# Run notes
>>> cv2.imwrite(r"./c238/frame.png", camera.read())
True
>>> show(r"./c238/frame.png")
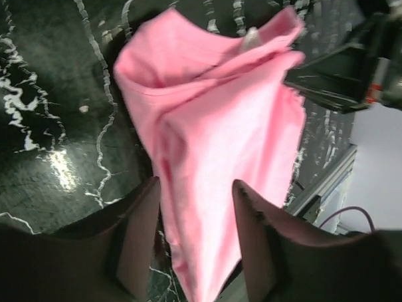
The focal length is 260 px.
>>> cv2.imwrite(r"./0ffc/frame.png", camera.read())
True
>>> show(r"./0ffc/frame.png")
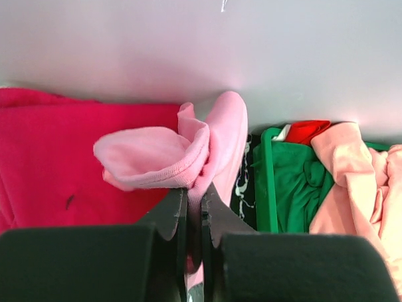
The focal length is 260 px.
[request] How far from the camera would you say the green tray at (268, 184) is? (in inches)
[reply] 14.5
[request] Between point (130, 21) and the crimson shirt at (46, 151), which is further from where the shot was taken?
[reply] crimson shirt at (46, 151)
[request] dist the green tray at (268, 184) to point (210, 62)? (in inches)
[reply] 7.8
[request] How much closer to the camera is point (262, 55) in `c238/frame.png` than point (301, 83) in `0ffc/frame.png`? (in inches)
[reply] 2.2
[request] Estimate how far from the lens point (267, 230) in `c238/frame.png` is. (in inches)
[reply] 3.0
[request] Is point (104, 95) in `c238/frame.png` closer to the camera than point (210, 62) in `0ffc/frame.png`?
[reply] yes
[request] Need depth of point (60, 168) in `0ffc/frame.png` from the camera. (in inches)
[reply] 10.6
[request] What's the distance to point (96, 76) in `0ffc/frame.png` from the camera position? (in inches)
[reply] 10.7
